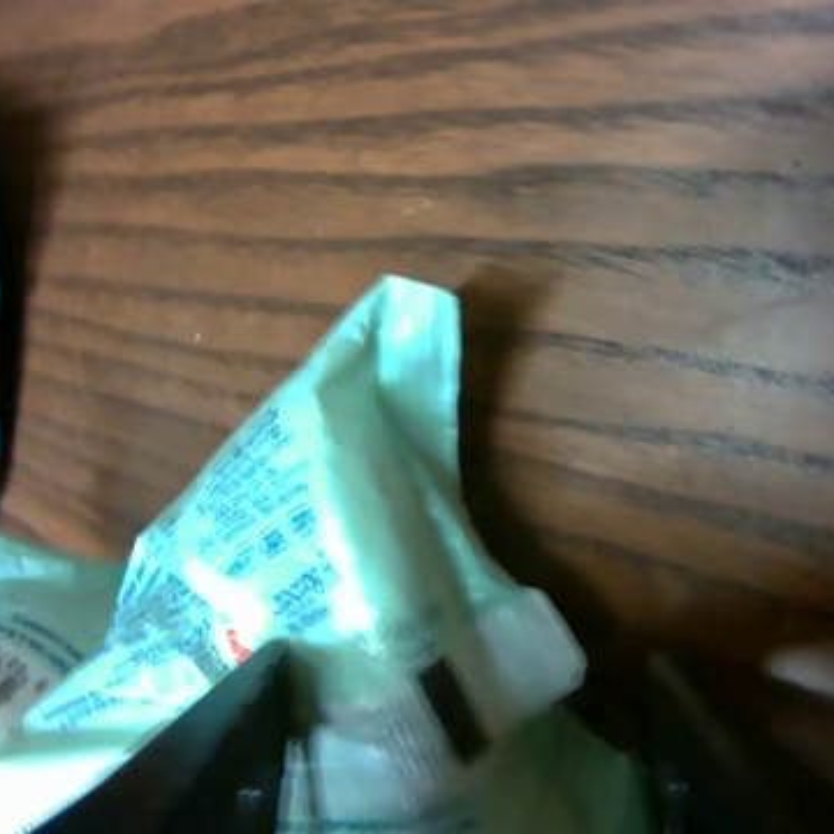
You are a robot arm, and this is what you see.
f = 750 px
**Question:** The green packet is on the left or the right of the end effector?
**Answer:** Left

